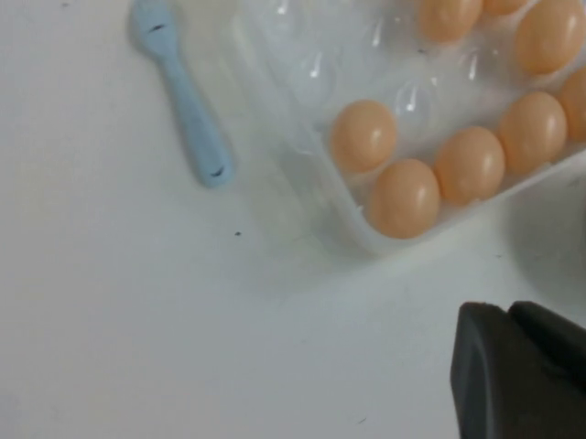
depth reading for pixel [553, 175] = 38.5 centimeters
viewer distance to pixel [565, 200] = 38.0 centimeters
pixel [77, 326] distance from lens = 37.4 centimeters
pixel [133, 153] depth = 40.2 centimeters
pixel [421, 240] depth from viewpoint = 36.2 centimeters
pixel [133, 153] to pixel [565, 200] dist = 30.2 centimeters
